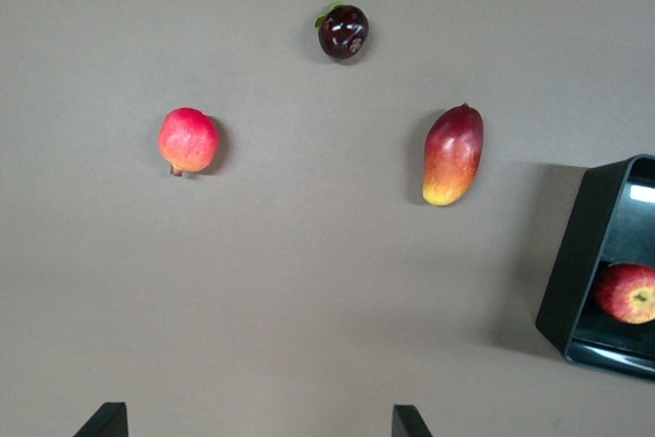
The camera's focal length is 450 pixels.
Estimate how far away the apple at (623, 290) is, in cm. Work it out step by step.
True size ≈ 7.0 cm
Opposite edges: (623, 264), (623, 322)
Size in the image = 322 - 264 = 58 px
Depth = focal length * true size / size in the image = 450 * 7.0 / 58 = 54.3 cm
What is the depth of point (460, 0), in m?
0.553
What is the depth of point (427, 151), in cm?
55.4
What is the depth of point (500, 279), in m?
0.603
